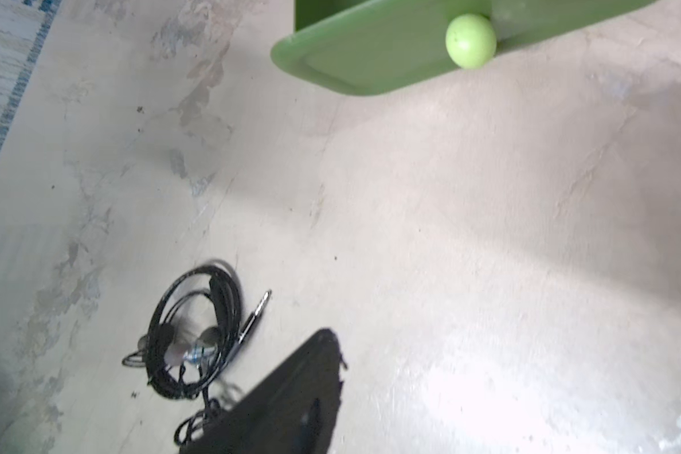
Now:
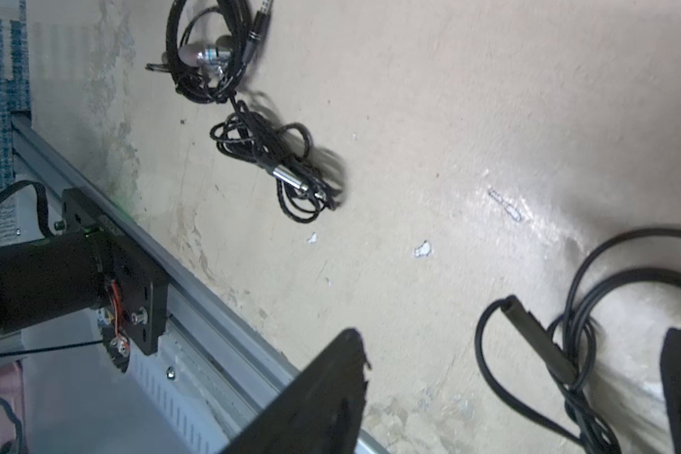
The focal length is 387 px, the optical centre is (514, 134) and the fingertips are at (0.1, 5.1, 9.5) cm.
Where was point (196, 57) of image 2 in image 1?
[181, 357]
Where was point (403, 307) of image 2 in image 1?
out of view
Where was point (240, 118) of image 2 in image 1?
[208, 415]
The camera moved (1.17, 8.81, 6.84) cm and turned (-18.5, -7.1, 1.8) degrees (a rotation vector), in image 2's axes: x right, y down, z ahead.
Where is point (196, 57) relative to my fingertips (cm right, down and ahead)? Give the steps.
Match in image 1: (181, 357)
Lens distortion: small, but non-square pixels can throw off triangulation
Depth by eye ≈ 21.6 cm
Right of the camera ≈ -17.8 cm
Down from the camera ≈ -4.0 cm
From the fingertips = (right, down, depth) - fingertips = (-17.8, -4.0, 21.6) - (0.1, 5.1, 9.5) = (-17.9, -9.1, 12.1) cm
Would closing now pinch that exact spot? no
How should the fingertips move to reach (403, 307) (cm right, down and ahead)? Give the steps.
Match in image 1: out of view, so can't triangulate
Depth by eye ≈ 18.7 cm
Right of the camera ≈ -5.4 cm
Down from the camera ≈ 7.8 cm
From the fingertips = (right, down, depth) - fingertips = (-5.4, 7.8, 18.7) - (0.1, 5.1, 9.5) = (-5.5, 2.7, 9.2) cm
Would closing now pinch that exact spot? no
